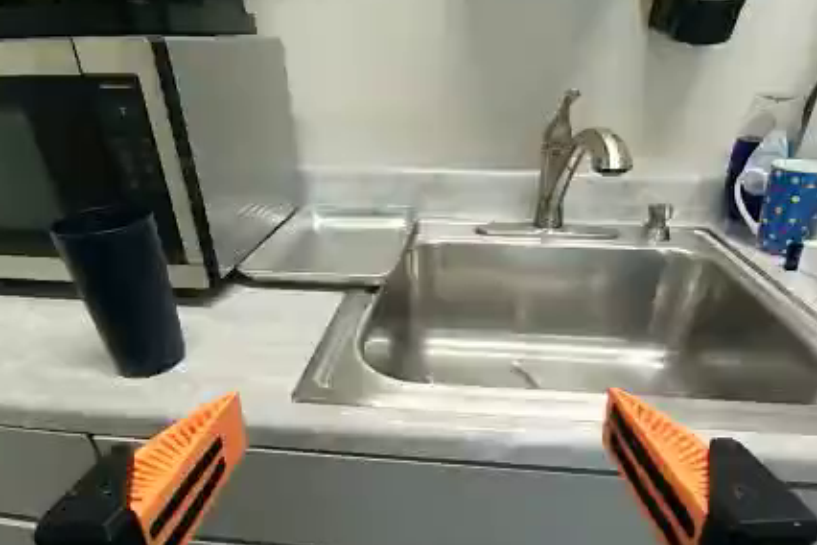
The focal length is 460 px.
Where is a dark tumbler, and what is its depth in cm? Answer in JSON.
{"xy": [110, 250], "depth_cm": 41.4}
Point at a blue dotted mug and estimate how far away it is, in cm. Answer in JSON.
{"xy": [800, 185], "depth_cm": 68.7}
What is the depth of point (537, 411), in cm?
43.9
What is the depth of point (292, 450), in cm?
44.8
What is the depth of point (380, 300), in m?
0.640
